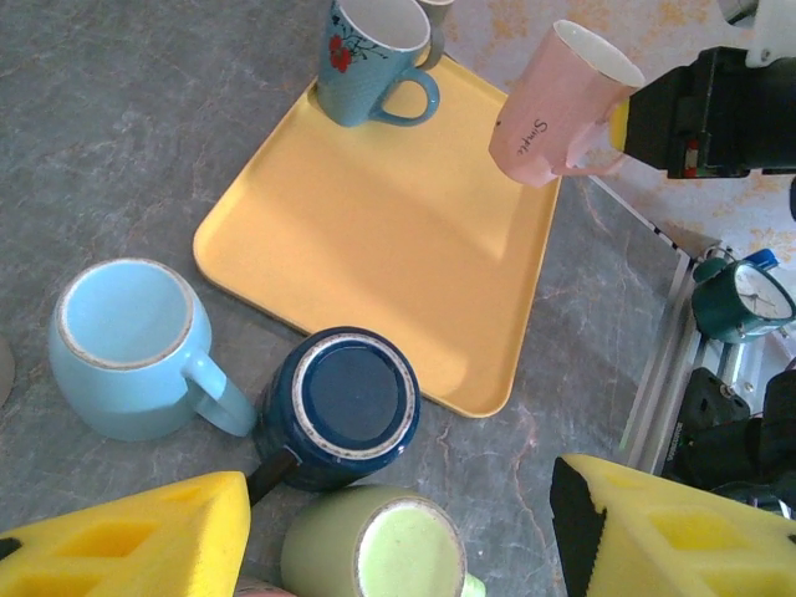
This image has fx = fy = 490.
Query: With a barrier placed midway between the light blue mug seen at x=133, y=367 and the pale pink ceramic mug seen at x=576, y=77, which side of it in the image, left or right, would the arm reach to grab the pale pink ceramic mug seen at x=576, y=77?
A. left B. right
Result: B. right
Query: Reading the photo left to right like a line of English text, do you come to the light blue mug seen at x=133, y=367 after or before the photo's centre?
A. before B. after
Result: A. before
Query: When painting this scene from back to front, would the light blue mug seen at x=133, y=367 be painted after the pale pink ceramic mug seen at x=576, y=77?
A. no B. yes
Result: B. yes
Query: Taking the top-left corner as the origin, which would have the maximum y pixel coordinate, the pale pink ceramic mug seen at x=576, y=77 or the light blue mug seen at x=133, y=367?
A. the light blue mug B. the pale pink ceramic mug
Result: A. the light blue mug
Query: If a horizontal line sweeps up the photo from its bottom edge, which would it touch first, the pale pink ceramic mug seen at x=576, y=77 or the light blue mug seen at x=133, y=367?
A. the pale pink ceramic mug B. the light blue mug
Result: B. the light blue mug
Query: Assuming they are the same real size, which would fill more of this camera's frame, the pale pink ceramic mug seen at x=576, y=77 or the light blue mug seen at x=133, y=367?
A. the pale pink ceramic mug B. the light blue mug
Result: B. the light blue mug
